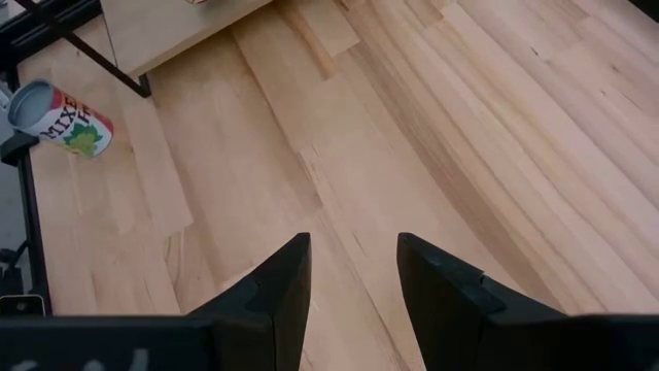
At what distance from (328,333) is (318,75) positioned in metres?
0.289

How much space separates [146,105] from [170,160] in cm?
9.9

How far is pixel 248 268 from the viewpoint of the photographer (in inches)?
13.73

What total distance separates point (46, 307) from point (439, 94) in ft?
1.655

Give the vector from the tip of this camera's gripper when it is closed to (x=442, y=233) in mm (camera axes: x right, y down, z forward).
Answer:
(100, 25, 210)

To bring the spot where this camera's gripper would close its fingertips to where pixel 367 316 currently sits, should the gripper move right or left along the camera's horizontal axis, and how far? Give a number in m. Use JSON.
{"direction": "right", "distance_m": 0.027}

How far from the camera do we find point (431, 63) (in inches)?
14.94

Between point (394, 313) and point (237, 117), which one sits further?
point (237, 117)

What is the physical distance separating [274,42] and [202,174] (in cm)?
19.6

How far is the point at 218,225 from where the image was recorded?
0.372 m

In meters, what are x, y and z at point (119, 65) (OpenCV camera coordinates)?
(-0.263, -0.156, 0.422)

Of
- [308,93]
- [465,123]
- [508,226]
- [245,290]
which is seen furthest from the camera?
[308,93]

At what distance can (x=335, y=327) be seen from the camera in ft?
1.027

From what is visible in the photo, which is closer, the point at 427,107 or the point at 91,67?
the point at 427,107

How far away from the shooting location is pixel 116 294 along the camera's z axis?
37.2 centimetres

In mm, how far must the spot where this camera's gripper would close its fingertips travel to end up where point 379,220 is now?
231

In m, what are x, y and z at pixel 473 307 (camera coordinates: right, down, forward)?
(0.027, 0.022, 0.062)

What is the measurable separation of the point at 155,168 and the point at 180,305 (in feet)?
0.563

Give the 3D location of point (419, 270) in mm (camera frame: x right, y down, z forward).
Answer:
(24, 21, 86)

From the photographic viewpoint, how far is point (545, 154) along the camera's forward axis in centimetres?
32.2

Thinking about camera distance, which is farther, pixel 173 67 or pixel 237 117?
pixel 173 67

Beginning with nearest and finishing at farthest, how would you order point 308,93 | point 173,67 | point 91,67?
point 308,93 < point 173,67 < point 91,67

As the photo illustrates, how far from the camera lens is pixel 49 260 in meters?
0.406

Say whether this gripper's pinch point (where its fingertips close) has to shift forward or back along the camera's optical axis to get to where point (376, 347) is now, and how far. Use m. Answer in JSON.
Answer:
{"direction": "forward", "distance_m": 0.191}

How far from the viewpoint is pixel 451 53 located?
379 millimetres

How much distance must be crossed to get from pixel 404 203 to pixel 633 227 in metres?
0.196

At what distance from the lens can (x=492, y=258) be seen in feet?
0.995
